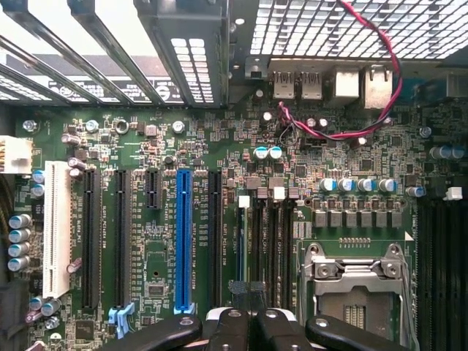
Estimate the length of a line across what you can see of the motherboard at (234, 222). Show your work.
Physical span ≈ 27.0 cm
Edges: (17, 225), (417, 220)
Span in pixels = sqrt((417 - 17)^2 + (225 - 220)^2) = 400 px
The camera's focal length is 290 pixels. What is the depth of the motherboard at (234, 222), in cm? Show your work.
Distance = focal length * physical span / span in pixels = 290 * 27.0 / 400 = 19.6 cm
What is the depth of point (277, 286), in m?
0.195
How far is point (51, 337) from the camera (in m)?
0.192
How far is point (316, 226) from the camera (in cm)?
19.4
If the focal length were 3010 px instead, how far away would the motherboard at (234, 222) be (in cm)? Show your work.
Distance = focal length * physical span / span in pixels = 3010 * 27.0 / 400 = 203.2 cm
